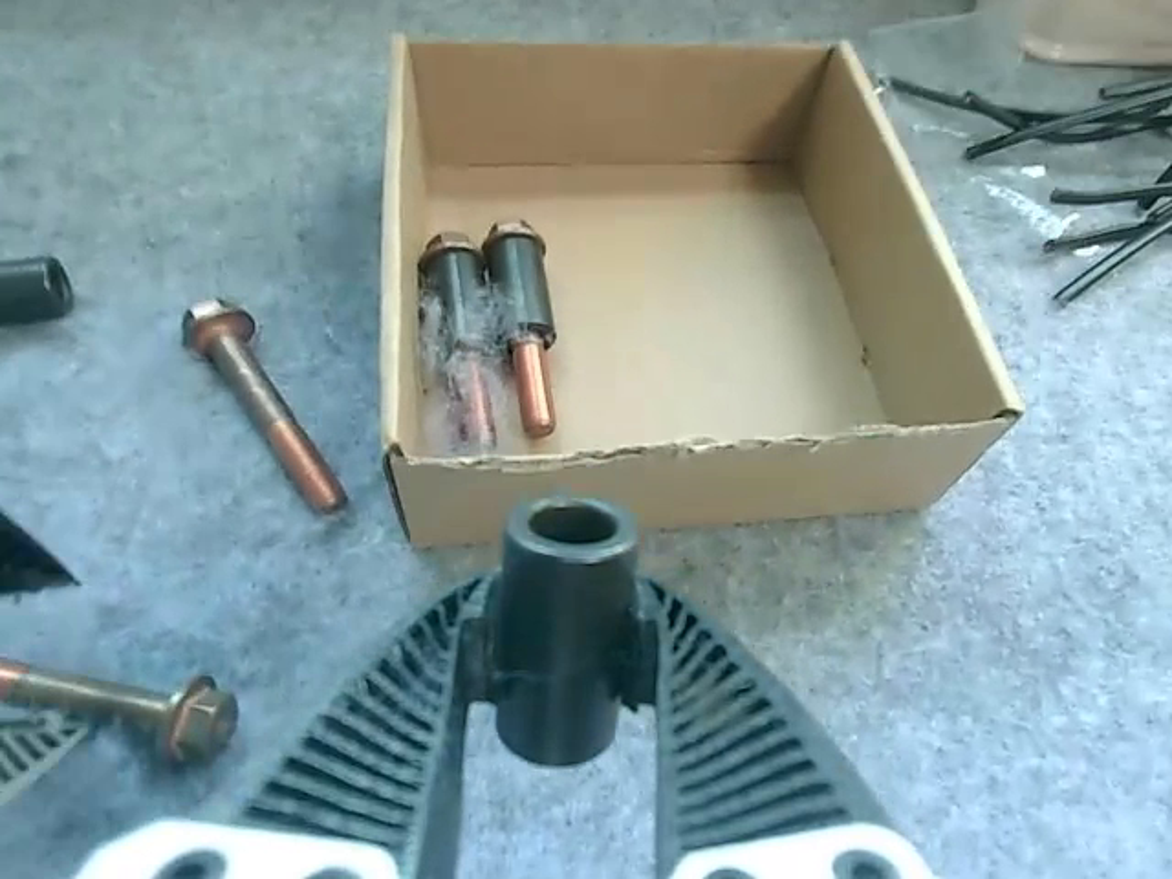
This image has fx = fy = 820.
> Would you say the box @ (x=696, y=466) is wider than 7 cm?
Yes.
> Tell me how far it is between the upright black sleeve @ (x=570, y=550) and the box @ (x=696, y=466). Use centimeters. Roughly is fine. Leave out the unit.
9
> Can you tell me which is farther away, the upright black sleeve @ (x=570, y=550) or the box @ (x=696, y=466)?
box
